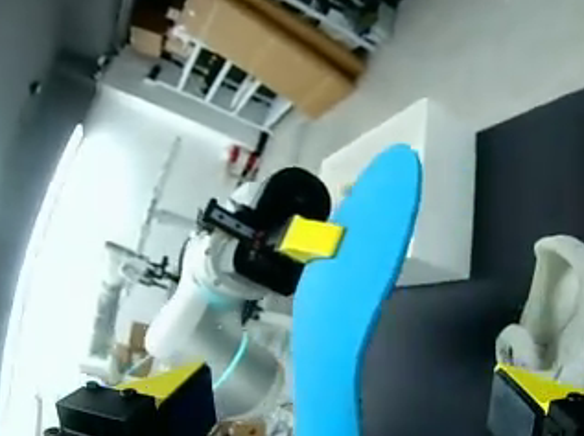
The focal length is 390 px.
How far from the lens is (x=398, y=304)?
0.745m

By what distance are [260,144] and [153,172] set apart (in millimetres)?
1566

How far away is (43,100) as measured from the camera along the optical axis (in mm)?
4250

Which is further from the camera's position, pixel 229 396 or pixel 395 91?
pixel 395 91

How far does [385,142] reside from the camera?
792 mm

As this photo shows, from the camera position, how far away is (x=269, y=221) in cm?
32.9

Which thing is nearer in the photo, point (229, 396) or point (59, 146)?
point (229, 396)

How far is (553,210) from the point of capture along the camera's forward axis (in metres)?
0.488

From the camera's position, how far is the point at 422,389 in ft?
1.979

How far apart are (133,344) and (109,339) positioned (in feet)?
9.472

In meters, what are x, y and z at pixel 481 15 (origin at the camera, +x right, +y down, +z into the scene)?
(1.167, -1.339, 2.061)

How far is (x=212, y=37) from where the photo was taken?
136.29 inches

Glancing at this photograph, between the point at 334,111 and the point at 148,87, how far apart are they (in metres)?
2.812

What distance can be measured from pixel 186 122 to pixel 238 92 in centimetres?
80.0

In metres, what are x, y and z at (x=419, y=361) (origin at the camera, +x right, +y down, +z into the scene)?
(0.221, 0.257, 0.636)

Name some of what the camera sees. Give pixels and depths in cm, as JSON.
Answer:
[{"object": "insole", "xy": [343, 333], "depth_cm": 19.4}]

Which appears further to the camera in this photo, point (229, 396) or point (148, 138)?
point (148, 138)

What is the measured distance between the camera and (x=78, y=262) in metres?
4.243
